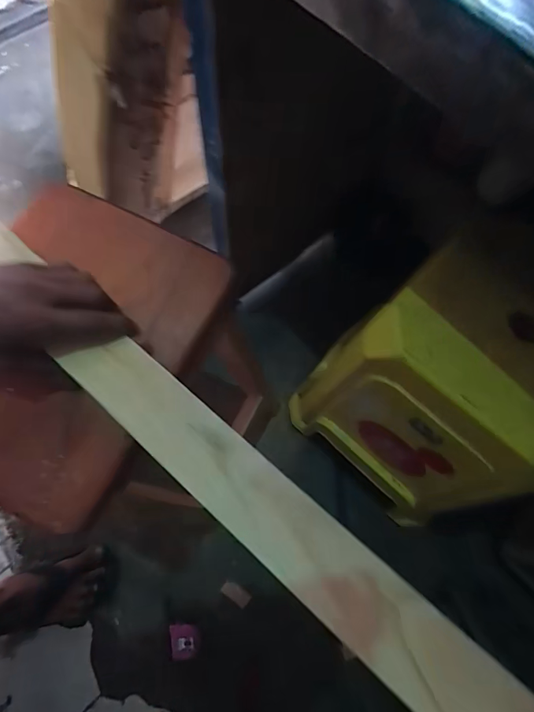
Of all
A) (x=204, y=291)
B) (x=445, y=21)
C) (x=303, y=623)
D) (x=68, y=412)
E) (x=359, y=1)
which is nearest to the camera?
(x=445, y=21)

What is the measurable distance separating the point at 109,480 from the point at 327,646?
56.3 cm

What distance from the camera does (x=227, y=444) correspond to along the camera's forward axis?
1.010ft

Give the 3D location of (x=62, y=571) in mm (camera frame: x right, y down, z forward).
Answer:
(-395, 415, 735)

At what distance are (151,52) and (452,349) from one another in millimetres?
499

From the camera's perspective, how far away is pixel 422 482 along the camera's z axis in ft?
1.956

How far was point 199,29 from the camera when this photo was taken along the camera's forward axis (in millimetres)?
448

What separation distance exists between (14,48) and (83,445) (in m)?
1.447

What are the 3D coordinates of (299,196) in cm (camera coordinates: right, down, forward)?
(7.0, -34.4, 81.9)

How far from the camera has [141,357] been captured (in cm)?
33.5

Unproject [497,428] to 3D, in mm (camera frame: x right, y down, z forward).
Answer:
(238, 75, 394)

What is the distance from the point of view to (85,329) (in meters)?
0.330

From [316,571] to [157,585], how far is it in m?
0.617

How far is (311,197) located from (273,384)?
43.5 cm

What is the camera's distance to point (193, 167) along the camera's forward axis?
0.835 m

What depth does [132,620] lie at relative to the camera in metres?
0.726

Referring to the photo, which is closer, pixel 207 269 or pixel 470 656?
pixel 470 656

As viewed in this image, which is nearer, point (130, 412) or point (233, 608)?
point (130, 412)

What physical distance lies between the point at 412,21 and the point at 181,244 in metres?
0.280

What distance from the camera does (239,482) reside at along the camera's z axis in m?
0.299

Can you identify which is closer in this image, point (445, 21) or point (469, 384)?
point (445, 21)

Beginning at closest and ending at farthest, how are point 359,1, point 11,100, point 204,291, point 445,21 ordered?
point 445,21
point 359,1
point 204,291
point 11,100

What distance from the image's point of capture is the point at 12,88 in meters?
1.133
